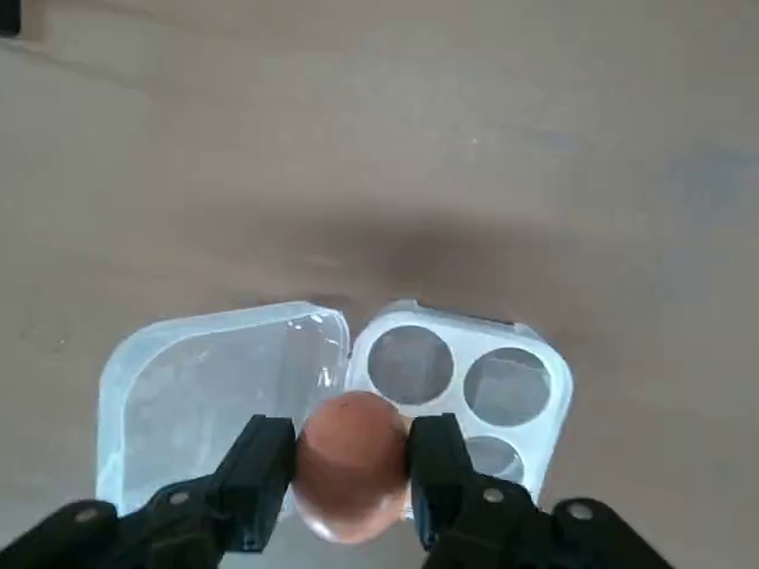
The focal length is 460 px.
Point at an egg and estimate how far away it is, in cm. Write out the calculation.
Location: (351, 477)
Opposite edges: (343, 543), (360, 391)
Apparent size = √((360 − 343)² + (543 − 391)²) = 153 px
Real size ≈ 4.1 cm
Depth = focal length × real size / apparent size = 460 × 4.1 / 153 = 12.3 cm
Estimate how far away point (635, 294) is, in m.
0.23
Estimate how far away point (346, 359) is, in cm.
21.6
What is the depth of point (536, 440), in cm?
21.8
